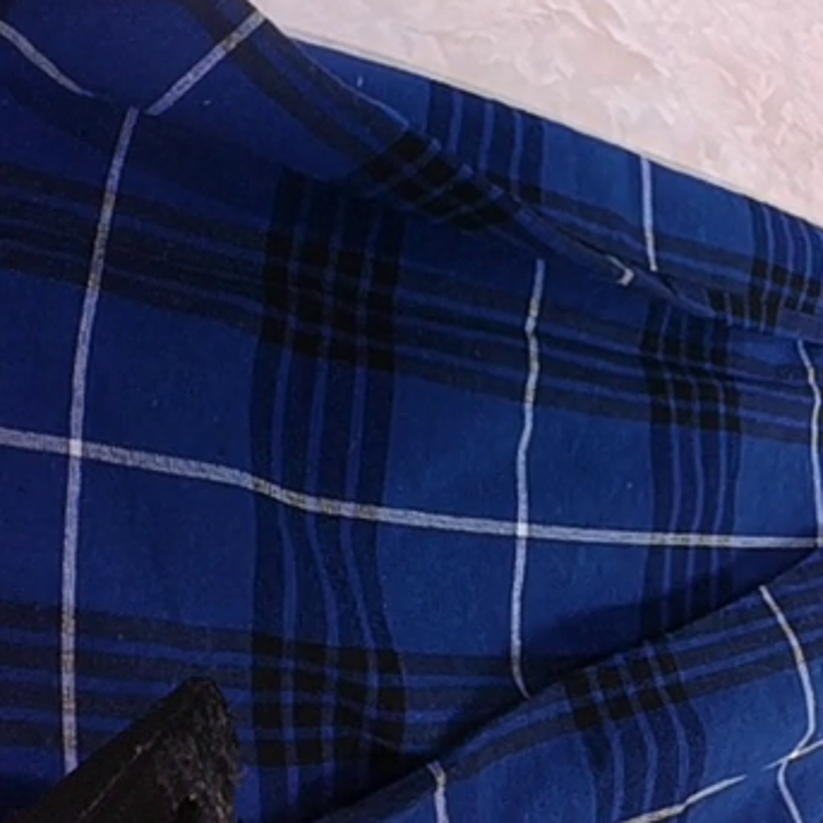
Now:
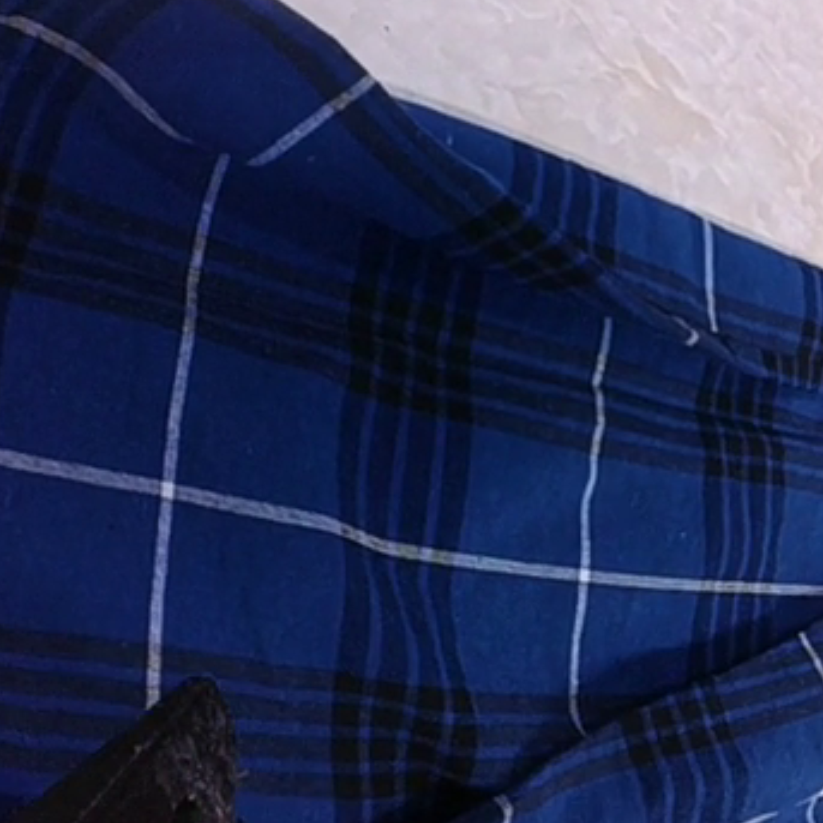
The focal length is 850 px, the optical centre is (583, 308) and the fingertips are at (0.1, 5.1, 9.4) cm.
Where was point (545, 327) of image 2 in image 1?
[473, 272]
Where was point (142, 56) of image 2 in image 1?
[38, 11]
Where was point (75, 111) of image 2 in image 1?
out of view
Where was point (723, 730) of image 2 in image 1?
[677, 690]
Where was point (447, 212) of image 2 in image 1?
[349, 150]
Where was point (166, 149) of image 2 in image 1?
[72, 106]
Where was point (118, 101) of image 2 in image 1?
[20, 59]
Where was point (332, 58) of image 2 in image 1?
out of view
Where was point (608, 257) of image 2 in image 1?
[532, 196]
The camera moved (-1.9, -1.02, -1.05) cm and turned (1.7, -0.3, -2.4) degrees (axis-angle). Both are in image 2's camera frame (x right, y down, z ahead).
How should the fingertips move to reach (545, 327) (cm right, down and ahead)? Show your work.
Match in image 1: (473, 272)
Lens distortion: small
With the camera's turn undone = (473, 272) rotated by (-1.7, 0.3, 2.4) degrees = (479, 293)
Parallax in x = 479 − 545 = -66 px
Pixels from centre = 479 − 583 = -104 px
Depth = (focal length × move right − pixels from centre × move ahead) ÷ parallax = (850 × (-1.9) − (-104) × (-1.05)) ÷ (-66) = (-1615 − 109.2) ÷ (-66) = -1724.2 ÷ (-66) = 26.1 cm
Right of the camera = (x − centre x) × depth ÷ focal length = (545 − 583) × 26.1 ÷ 850 = -1.2 cm
Down from the camera = (y − centre y) × depth ÷ focal length = (327 − 308) × 26.1 ÷ 850 = 0.6 cm
From the fingertips = (right, down, depth) − fingertips = (-1.2, 0.6, 26.1) − (0.1, 5.1, 9.4) = (-1.3, -4.5, 16.7) cm
Between the fingers? no
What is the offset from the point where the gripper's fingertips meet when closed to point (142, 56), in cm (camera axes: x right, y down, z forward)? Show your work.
Match in image 1: (38, 11)
Lens distortion: too large to triangulate
Estimated depth ≈ 16.7 cm
Right of the camera ≈ -9.9 cm
Down from the camera ≈ -5.7 cm
From the fingertips = (right, down, depth) − fingertips = (-9.9, -5.7, 16.7) − (0.1, 5.1, 9.4) = (-10.0, -10.8, 7.3) cm
Between the fingers? no
